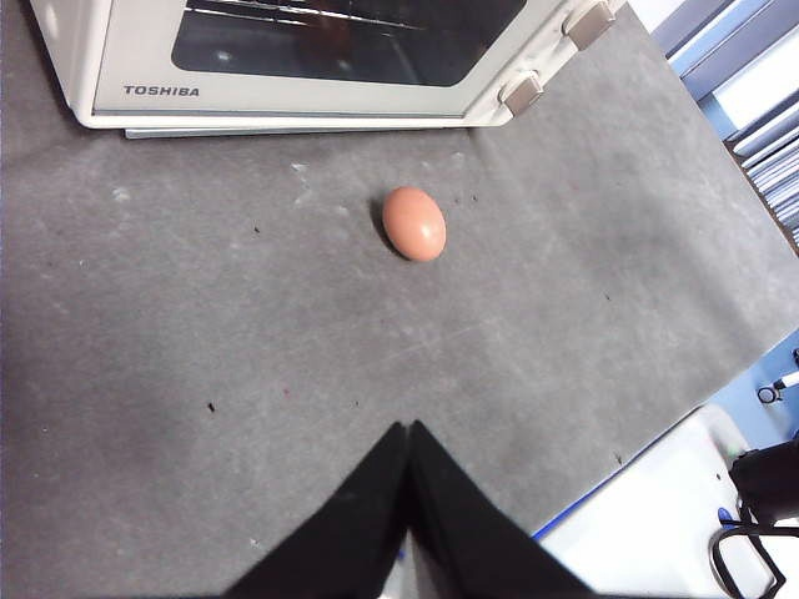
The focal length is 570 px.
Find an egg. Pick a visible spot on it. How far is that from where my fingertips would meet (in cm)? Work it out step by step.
Where the fingertips would meet: at (413, 436), depth ≈ 12.3 cm
Egg: at (415, 224), depth ≈ 41.4 cm
Forward = object depth - fingertip depth = 41.4 - 12.3 = 29.1 cm
Right of the fingertips ≈ 0.3 cm
Down from the fingertips ≈ -8.5 cm
Distance = √(forward² + right² + down²) = √(29.1² + 0.3² + (-8.5)²) = 30.3 cm
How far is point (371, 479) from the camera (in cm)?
9.4
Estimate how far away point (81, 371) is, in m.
0.280
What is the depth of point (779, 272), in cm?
80.3
